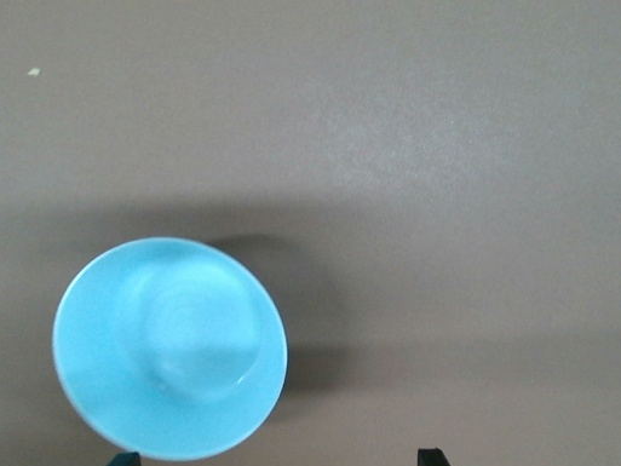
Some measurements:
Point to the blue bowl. [170, 346]
